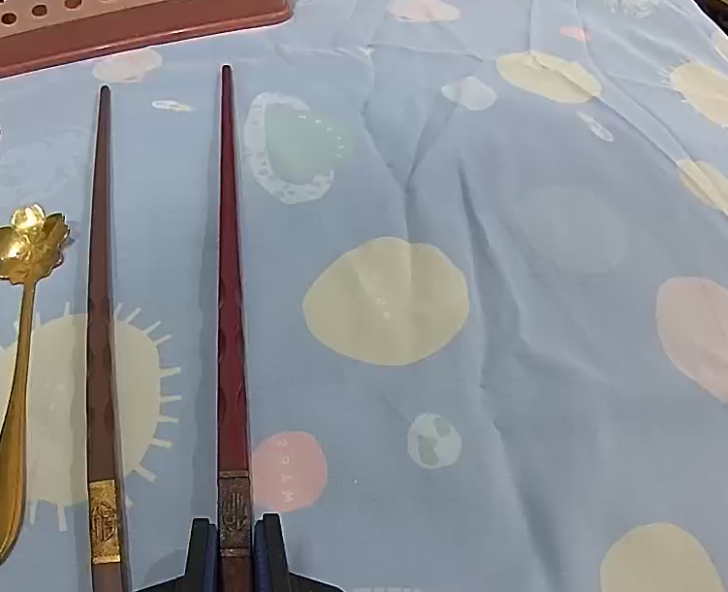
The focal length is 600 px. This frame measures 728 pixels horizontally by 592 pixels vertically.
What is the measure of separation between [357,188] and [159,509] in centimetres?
12.2

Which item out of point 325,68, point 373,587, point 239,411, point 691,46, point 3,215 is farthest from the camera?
point 691,46

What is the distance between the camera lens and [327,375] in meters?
0.15

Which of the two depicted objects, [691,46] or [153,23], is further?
[691,46]

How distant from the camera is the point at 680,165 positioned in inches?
8.77

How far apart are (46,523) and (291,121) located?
17.1 cm

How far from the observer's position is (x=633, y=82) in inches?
10.66

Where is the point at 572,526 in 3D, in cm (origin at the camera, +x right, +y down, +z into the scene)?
(5.0, 5.0, 12.5)

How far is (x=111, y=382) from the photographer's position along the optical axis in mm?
142

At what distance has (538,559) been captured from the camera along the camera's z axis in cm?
11.9

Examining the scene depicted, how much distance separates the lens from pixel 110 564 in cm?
10.8

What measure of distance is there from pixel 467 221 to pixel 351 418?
0.08m

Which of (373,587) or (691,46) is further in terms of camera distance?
(691,46)

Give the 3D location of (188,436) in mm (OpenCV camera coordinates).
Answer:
(-41, 33, 136)

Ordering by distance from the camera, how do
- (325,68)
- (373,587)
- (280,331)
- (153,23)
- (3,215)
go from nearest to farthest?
1. (373,587)
2. (280,331)
3. (3,215)
4. (325,68)
5. (153,23)

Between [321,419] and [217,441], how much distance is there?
0.083 feet

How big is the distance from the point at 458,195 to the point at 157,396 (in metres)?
0.12

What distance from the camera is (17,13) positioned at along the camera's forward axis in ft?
0.84

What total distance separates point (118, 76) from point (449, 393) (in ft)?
0.72

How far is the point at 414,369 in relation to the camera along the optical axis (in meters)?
0.15

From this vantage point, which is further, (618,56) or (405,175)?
(618,56)

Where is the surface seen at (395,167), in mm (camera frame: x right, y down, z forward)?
(12, -45, 209)

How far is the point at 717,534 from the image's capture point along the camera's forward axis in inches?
4.85
